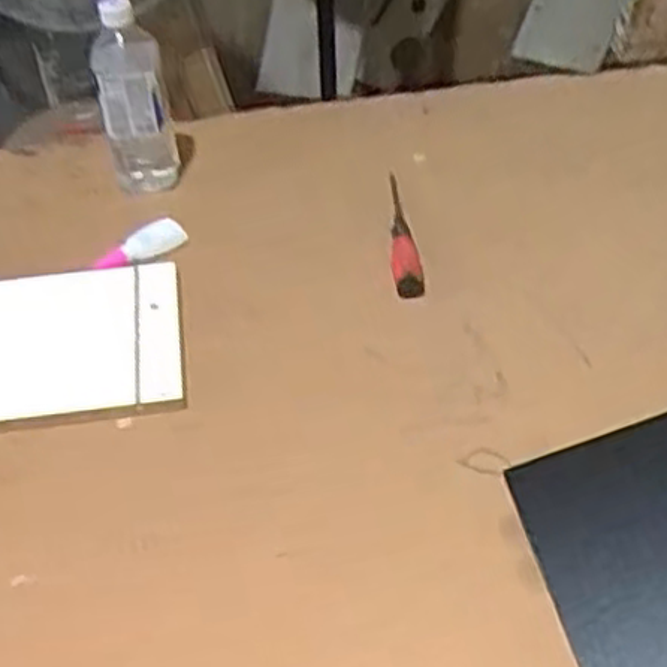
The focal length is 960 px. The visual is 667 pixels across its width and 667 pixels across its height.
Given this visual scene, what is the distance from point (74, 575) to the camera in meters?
0.701

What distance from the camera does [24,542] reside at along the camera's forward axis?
717 mm

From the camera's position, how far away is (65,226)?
3.665 feet

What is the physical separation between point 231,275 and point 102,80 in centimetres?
23.3

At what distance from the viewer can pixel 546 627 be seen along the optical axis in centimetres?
65.1

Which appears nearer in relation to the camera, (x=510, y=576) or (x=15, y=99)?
(x=510, y=576)

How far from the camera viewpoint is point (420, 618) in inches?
26.63

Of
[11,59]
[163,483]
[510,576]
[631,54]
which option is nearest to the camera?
[510,576]

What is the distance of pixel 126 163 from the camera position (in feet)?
3.595

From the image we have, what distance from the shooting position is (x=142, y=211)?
1.086 m

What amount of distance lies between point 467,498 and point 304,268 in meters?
0.344

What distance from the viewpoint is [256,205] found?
103.4cm

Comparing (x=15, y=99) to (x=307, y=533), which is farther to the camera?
(x=15, y=99)

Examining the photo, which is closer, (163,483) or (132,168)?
(163,483)

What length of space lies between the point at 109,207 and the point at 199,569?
544 millimetres

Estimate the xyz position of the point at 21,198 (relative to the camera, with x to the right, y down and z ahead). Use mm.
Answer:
(-353, -153, 1089)

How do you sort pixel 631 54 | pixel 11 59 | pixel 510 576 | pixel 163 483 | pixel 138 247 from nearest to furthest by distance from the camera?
pixel 510 576 < pixel 163 483 < pixel 138 247 < pixel 631 54 < pixel 11 59

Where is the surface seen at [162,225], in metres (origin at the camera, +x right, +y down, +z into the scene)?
(-0.175, -0.110, 0.987)

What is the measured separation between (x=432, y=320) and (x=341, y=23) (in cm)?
199.3

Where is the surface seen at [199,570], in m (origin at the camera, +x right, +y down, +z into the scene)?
(-0.100, 0.178, 0.713)

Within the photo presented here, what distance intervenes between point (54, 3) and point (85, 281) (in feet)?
3.771

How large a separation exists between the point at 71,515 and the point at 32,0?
57.91 inches

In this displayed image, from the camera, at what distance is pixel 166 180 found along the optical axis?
1.101 meters
